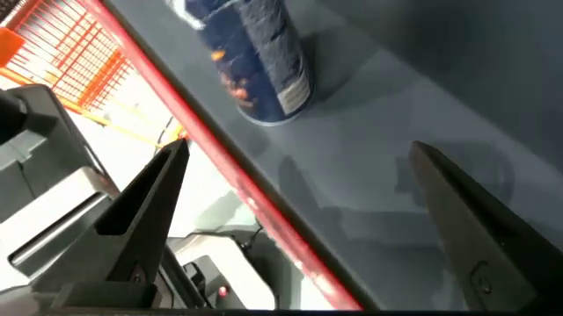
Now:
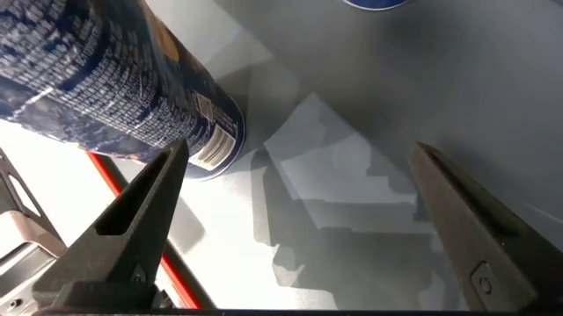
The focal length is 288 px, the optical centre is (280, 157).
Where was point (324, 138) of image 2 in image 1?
[384, 87]
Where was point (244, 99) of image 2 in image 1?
[313, 60]
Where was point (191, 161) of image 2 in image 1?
[281, 97]
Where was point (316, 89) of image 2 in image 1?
[375, 49]
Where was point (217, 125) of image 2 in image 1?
[302, 69]
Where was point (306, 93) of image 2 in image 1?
[367, 52]
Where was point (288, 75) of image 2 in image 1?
[351, 38]
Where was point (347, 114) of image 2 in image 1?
[404, 67]
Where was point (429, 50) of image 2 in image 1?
out of view
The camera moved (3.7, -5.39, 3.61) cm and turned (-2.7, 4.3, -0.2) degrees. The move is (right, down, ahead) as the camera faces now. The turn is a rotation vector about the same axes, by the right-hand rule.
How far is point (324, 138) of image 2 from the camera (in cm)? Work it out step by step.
Match in image 1: (384, 87)
Lens distortion: small
With the camera's turn undone = (384, 87) rotated by (2.7, -4.3, 0.2) degrees = (362, 75)
Shift in y = 75 - 138 = -63 px
Pixels from centre = 75 - 157 = -82 px
Depth = (focal length * move down - pixels from centre * move ahead) / shift = (288 * (-5.39) - (-82) * 3.61) / (-63) = (-1552.32 - (-296.02)) / (-63) = -1256.3 / (-63) = 19.9 cm
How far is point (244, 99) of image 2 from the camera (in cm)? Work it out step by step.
Match in image 1: (313, 60)
Lens distortion: small
With the camera's turn undone = (313, 60) rotated by (2.7, -4.3, 0.2) degrees = (292, 45)
Shift in y = 45 - 99 = -54 px
Pixels from centre = 45 - 157 = -112 px
Depth = (focal length * move down - pixels from centre * move ahead) / shift = (288 * (-5.39) - (-112) * 3.61) / (-54) = (-1552.32 - (-404.32)) / (-54) = -1148 / (-54) = 21.3 cm
